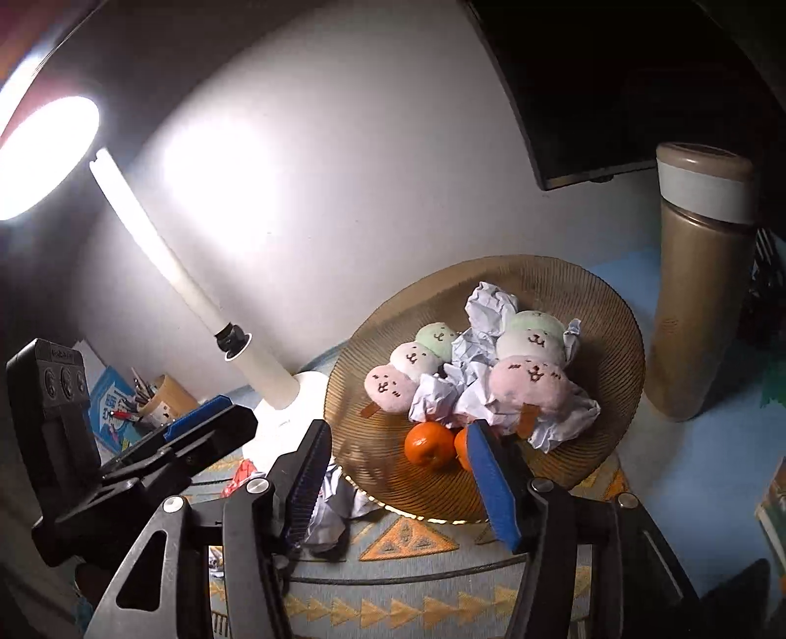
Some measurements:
Q: If you use the paper-filled bowl located at <607, 367> as a reference, is the orange located at <430, 442> on the left or the right in the photo?
A. left
B. right
A: A
Q: Is the orange located at <430, 442> less wide than 20 millimetres?
A. Yes
B. No
A: B
